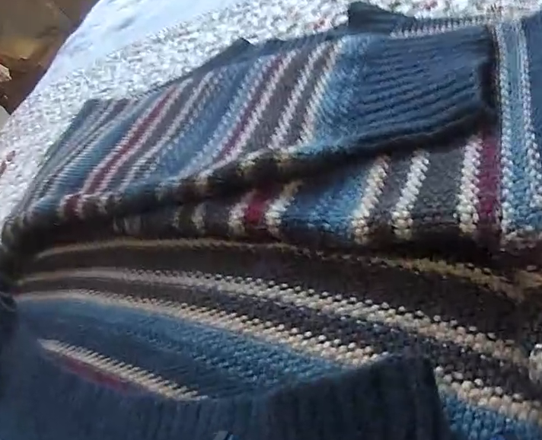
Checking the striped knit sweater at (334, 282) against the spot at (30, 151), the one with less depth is the striped knit sweater at (334, 282).
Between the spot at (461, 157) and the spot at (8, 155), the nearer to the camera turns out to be the spot at (461, 157).
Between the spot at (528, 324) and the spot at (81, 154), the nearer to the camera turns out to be the spot at (528, 324).
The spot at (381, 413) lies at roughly 134 millimetres from the camera.
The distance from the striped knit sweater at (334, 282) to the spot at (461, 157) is 74 millimetres.
